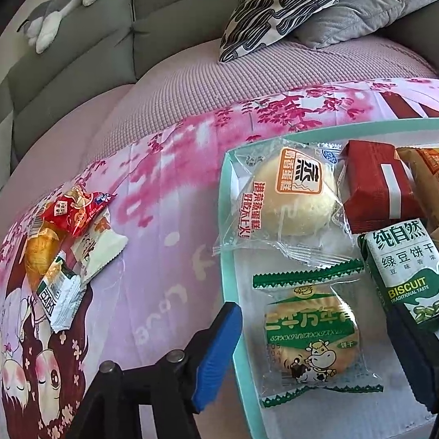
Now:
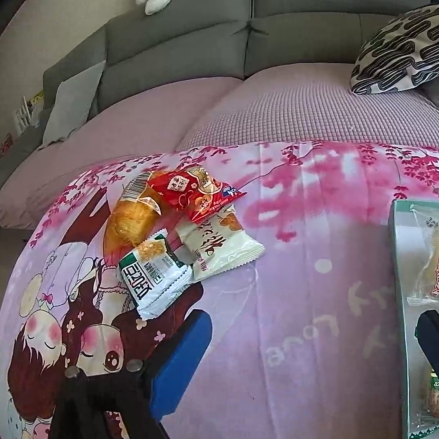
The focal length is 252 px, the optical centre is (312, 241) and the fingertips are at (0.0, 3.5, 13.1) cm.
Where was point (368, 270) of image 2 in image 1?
[212, 230]
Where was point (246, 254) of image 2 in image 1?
[112, 249]
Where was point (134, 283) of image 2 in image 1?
[45, 304]
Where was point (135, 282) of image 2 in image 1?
[46, 304]
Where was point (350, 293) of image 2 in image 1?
[194, 259]
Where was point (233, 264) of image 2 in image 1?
[104, 261]
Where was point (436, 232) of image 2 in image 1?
[257, 168]
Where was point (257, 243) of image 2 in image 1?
[121, 236]
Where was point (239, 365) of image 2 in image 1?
[122, 349]
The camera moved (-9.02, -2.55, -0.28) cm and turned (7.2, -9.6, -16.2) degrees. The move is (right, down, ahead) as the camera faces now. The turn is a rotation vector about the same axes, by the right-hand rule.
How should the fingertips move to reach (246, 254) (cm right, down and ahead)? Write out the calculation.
Same point in image 1: (112, 249)
Lens distortion: too large to triangulate
Estimated depth ~ 20.0 cm
Right of the camera ~ -5.4 cm
Down from the camera ~ 1.0 cm
Offset = (right, down, depth) - fingertips = (-5.4, 1.0, 20.0) - (0.0, 3.5, 13.1) = (-5.4, -2.5, 6.9) cm
Would the fingertips close on that exact spot? no
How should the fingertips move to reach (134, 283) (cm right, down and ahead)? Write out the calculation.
Same point in image 1: (45, 304)
Lens distortion: too large to triangulate
Estimated depth ~ 16.4 cm
Right of the camera ~ -14.4 cm
Down from the camera ~ 3.3 cm
Offset = (right, down, depth) - fingertips = (-14.4, 3.3, 16.4) - (0.0, 3.5, 13.1) = (-14.4, -0.2, 3.3) cm
Would the fingertips close on that exact spot? no
